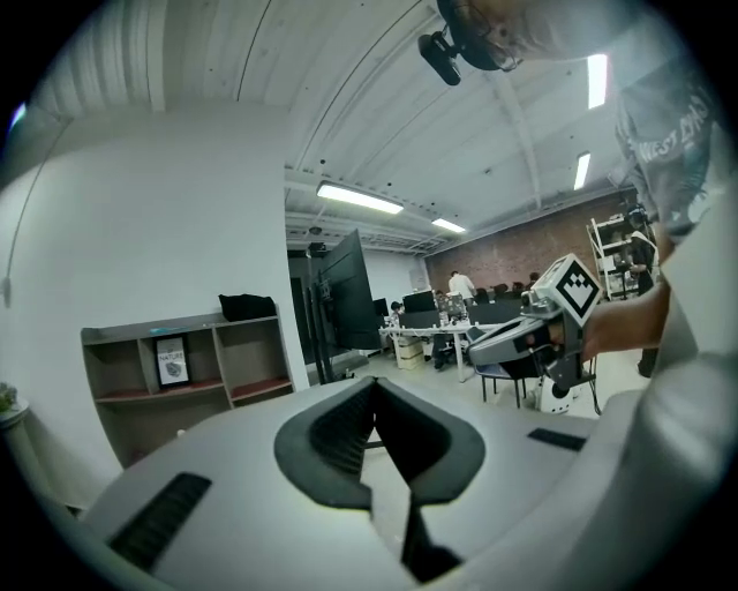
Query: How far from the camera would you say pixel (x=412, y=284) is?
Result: approx. 4.71 m
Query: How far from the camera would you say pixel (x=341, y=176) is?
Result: approx. 1.96 m
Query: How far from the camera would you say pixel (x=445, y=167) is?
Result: approx. 1.98 m
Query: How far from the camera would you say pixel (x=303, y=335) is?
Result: approx. 3.30 m
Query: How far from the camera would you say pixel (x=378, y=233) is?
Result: approx. 3.47 m
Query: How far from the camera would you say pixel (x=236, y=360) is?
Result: approx. 0.61 m
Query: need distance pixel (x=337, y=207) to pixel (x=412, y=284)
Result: approx. 2.98 m
